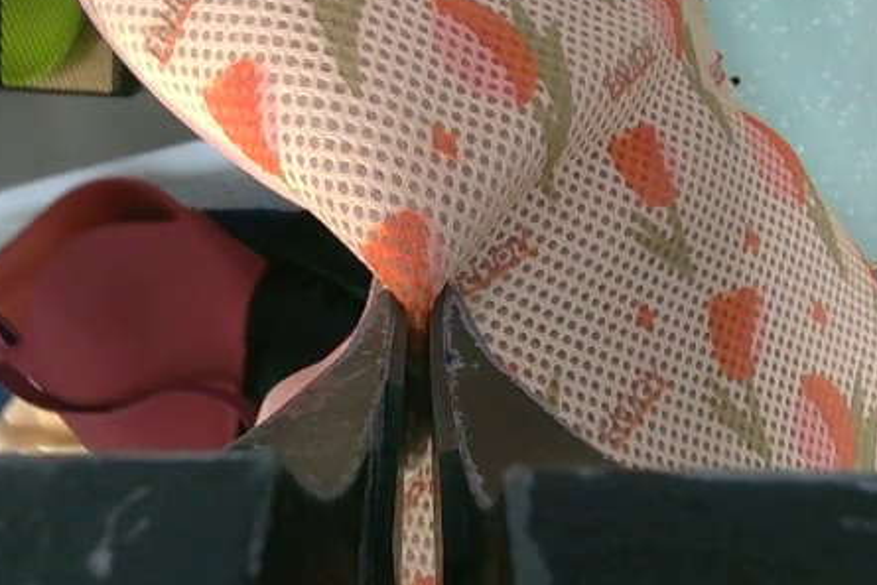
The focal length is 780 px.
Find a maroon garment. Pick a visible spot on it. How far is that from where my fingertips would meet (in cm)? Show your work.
Where the fingertips would meet: pixel (423, 302), depth ≈ 14.9 cm
Maroon garment: pixel (113, 304), depth ≈ 31.8 cm
Ahead = object depth - fingertip depth = 31.8 - 14.9 = 16.9 cm
Right of the fingertips ≈ -13.3 cm
Down from the fingertips ≈ 2.4 cm
Total distance = √(ahead² + right² + down²) = √(16.9² + (-13.3)² + 2.4²) = 21.6 cm
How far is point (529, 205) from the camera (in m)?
0.155
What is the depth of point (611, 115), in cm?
16.7
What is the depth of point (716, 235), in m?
0.174
